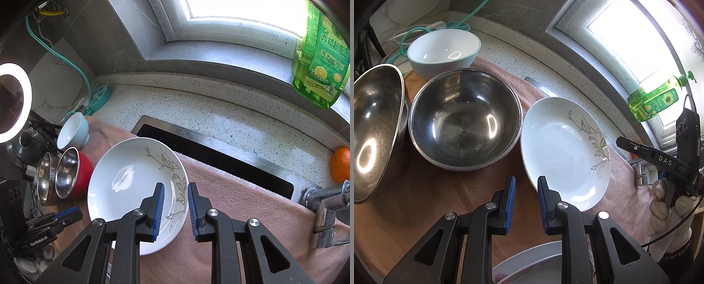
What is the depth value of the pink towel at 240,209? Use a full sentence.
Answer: The pink towel at 240,209 sits 15.1 centimetres from the camera.
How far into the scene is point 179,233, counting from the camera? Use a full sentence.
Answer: The distance between the lens and point 179,233 is 16.0 centimetres.
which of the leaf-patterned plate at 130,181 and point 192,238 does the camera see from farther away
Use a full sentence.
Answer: Of the leaf-patterned plate at 130,181 and point 192,238, the camera is farther from the leaf-patterned plate at 130,181.
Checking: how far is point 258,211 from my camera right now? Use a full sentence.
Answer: The distance from the camera to point 258,211 is 14.2 centimetres.
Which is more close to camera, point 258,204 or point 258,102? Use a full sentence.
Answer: Looking at point 258,204 and point 258,102, what sits nearer the lens is point 258,204.
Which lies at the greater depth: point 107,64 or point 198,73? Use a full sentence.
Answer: Between point 107,64 and point 198,73, the more distant from the lens is point 107,64.
